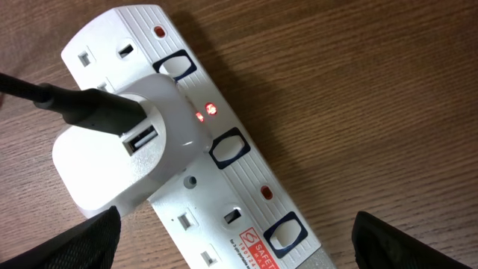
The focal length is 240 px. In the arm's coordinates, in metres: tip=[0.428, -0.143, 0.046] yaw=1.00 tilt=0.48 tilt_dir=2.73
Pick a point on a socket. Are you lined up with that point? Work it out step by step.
Socket: at (254, 202)
Going straight down, the gripper lands at: (241, 204)
Gap right in the image ≈ 0.006 m
Gap up in the image ≈ 0.000 m
Image right, in the arm's axes = (cos(yaw), sin(yaw)) = (cos(1.00), sin(1.00)) = (0.540, 0.841)
Image up, in the arm's axes = (-sin(yaw), cos(yaw)) = (-0.841, 0.540)
Move = gap right × image right + gap up × image up = 0.006 × (0.540, 0.841) + 0.000 × (-0.841, 0.540) = (0.003, 0.005) m
New position = tip + move = (0.428, -0.143) + (0.003, 0.005) = (0.431, -0.138) m
Distance to move = √(0.003² + 0.005²) = 0.006 m
Lined up (within 0.02 m)? 0.006 < 0.02, so yes
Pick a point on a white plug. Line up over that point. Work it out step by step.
White plug: at (112, 164)
Going straight down, the gripper lands at: (241, 204)
Gap right in the image ≈ -0.052 m
Gap up in the image ≈ 0.021 m
Image right, in the arm's axes = (cos(yaw), sin(yaw)) = (cos(1.00), sin(1.00)) = (0.540, 0.841)
Image up, in the arm's axes = (-sin(yaw), cos(yaw)) = (-0.841, 0.540)
Move = gap right × image right + gap up × image up = -0.052 × (0.540, 0.841) + 0.021 × (-0.841, 0.540) = (-0.046, -0.032) m
New position = tip + move = (0.428, -0.143) + (-0.046, -0.032) = (0.382, -0.175) m
Distance to move = √((-0.046)² + (-0.032)²) = 0.056 m
Lined up to begin with (within 0.02 m)? 0.056 ≥ 0.02, so no
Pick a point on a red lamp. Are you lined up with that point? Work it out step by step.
Red lamp: at (211, 110)
Going straight down, the gripper lands at: (241, 204)
Gap right in the image ≈ -0.017 m
Gap up in the image ≈ 0.049 m
Image right, in the arm's axes = (cos(yaw), sin(yaw)) = (cos(1.00), sin(1.00)) = (0.540, 0.841)
Image up, in the arm's axes = (-sin(yaw), cos(yaw)) = (-0.841, 0.540)
Move = gap right × image right + gap up × image up = -0.017 × (0.540, 0.841) + 0.049 × (-0.841, 0.540) = (-0.050, 0.012) m
New position = tip + move = (0.428, -0.143) + (-0.050, 0.012) = (0.378, -0.131) m
Distance to move = √((-0.050)² + 0.012²) = 0.051 m
Lined up (within 0.02 m)? 0.051 ≥ 0.02, so no
